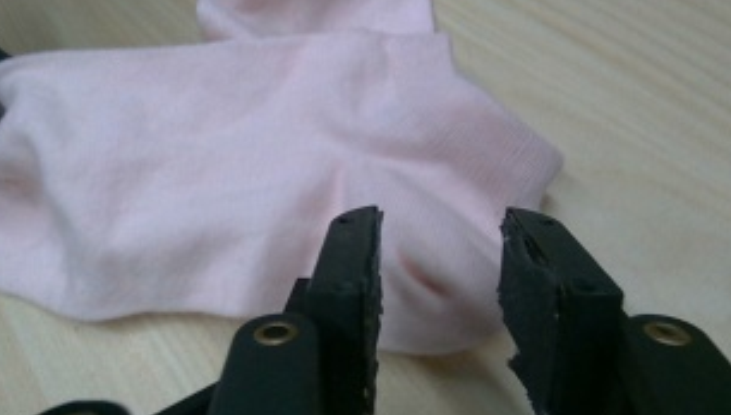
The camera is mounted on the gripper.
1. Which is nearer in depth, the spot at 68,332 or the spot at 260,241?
The spot at 260,241
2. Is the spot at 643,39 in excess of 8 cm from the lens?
Yes
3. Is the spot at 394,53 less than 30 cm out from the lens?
Yes
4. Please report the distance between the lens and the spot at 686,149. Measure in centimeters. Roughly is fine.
About 14 cm
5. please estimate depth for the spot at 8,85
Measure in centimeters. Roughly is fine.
About 15 cm
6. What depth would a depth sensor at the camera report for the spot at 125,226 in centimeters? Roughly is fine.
About 13 cm
